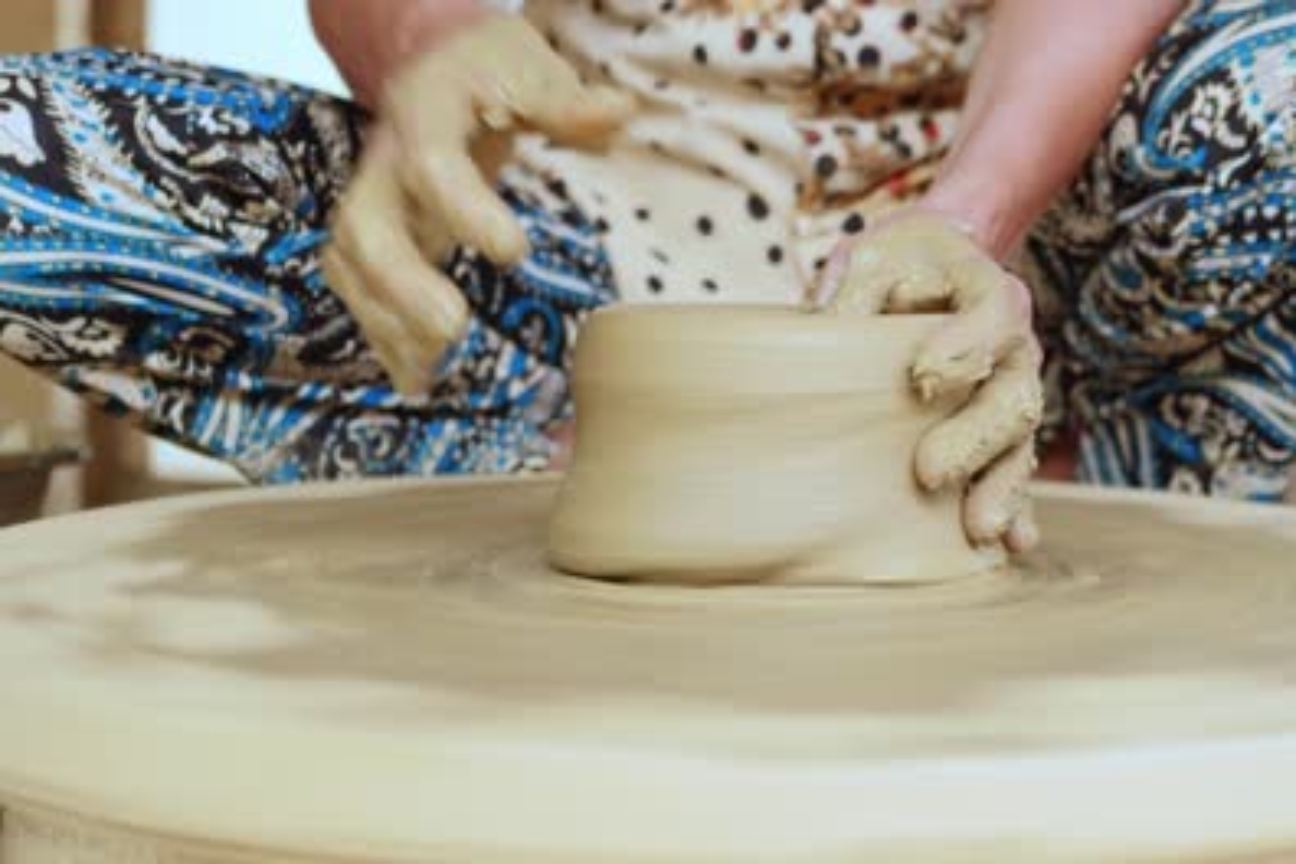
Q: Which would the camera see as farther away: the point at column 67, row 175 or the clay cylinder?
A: the point at column 67, row 175
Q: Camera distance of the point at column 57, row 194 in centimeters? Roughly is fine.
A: around 188 centimetres
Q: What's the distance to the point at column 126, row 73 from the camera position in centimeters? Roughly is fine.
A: around 194 centimetres
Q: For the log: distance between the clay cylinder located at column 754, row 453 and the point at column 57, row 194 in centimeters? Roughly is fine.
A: around 67 centimetres
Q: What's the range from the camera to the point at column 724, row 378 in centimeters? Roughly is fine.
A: around 138 centimetres
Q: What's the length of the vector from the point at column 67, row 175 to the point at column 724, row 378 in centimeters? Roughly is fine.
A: around 65 centimetres
